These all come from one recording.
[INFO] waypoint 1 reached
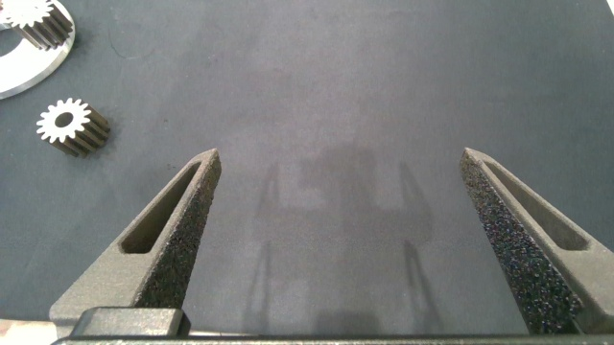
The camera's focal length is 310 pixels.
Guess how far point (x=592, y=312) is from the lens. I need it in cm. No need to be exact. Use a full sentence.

Relative to the camera, point (x=592, y=312) sits at a depth of 7 centimeters.

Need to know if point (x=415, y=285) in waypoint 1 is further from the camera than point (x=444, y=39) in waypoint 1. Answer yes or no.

No.

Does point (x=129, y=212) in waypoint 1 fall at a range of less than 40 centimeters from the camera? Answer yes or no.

Yes.

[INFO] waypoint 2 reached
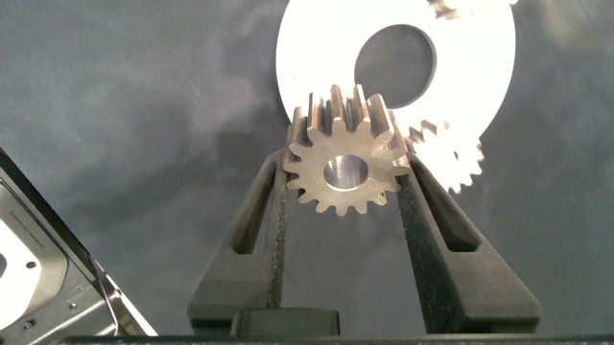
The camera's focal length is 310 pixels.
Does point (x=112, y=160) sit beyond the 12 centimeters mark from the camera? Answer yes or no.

Yes.

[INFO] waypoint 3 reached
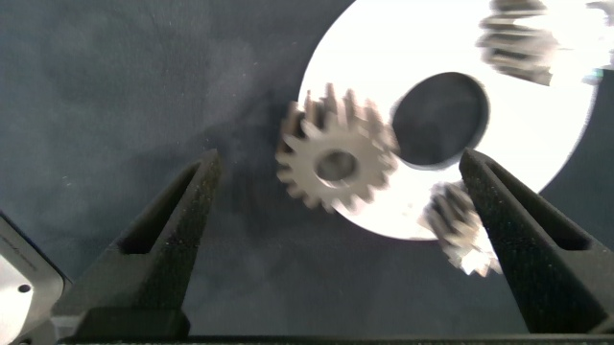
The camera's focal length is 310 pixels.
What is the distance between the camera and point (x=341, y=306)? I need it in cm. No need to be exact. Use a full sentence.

Point (x=341, y=306) sits 22 centimeters from the camera.

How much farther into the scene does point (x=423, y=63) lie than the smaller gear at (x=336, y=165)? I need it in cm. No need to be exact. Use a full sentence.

The offset in depth of point (x=423, y=63) relative to the smaller gear at (x=336, y=165) is 2 centimeters.

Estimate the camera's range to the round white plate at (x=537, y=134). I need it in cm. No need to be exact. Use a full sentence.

The distance between the camera and the round white plate at (x=537, y=134) comes out to 16 centimeters.

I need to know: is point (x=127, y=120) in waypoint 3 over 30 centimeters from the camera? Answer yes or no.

No.

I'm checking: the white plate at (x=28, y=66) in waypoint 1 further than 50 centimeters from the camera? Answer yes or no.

No.

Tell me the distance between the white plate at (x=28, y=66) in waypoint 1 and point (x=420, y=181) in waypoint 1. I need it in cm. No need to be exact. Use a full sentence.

The actual distance between the white plate at (x=28, y=66) in waypoint 1 and point (x=420, y=181) in waypoint 1 is close to 38 centimeters.

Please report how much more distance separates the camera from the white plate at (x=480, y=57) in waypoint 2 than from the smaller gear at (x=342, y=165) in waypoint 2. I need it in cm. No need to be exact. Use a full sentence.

The depth of the white plate at (x=480, y=57) in waypoint 2 exceeds that of the smaller gear at (x=342, y=165) in waypoint 2 by 7 centimeters.

